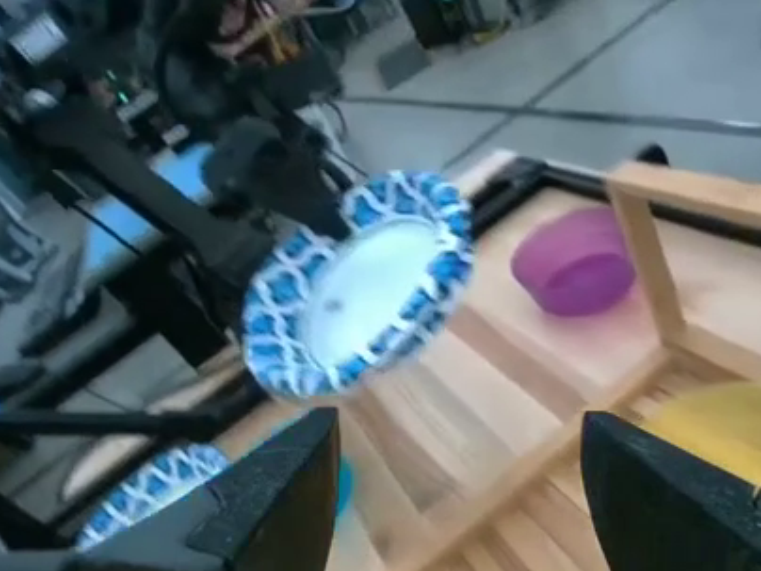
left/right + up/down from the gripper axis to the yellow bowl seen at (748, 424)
right 19.4 centimeters, down 12.2 centimeters
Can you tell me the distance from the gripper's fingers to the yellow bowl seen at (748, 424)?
approximately 32.1 centimeters
